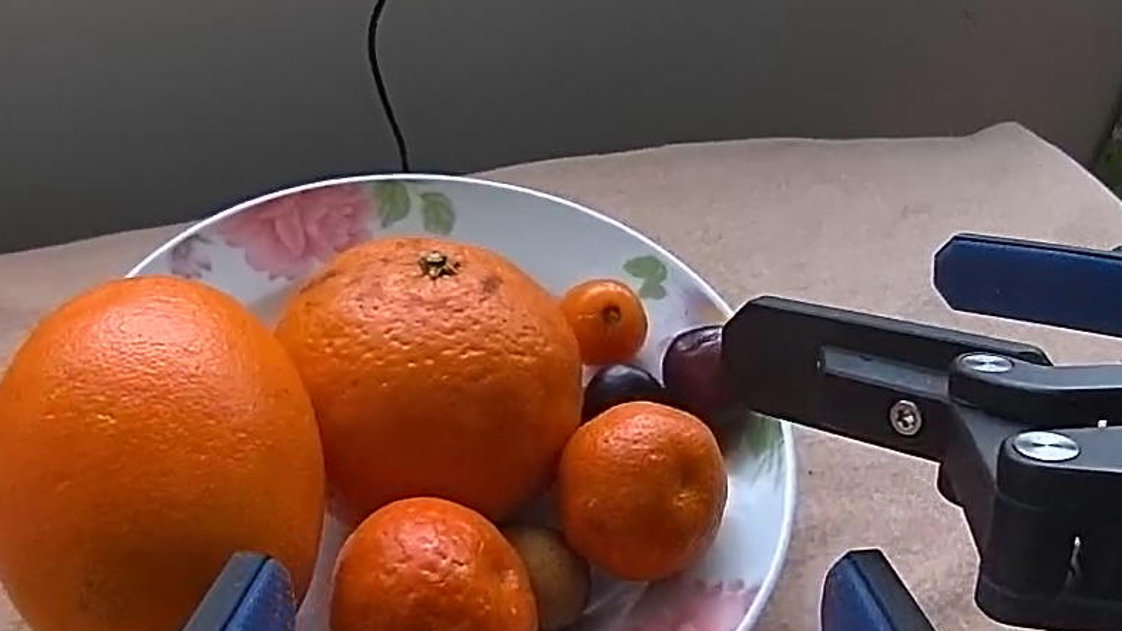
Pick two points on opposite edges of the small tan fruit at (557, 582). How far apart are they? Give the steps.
Real size ≈ 2.2 cm
Opposite edges: (539, 527), (572, 623)
Apparent size = √((572 − 539)² + (623 − 527)²) = 102 px
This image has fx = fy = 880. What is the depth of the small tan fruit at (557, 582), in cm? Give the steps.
Depth = focal length × real size / apparent size = 880 × 2.2 / 102 = 19.0 cm
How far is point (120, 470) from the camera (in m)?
0.116
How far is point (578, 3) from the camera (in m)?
0.439
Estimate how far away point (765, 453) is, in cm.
20.2
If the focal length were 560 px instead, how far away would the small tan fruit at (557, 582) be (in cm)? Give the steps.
Depth = focal length × real size / apparent size = 560 × 2.2 / 102 = 12.1 cm
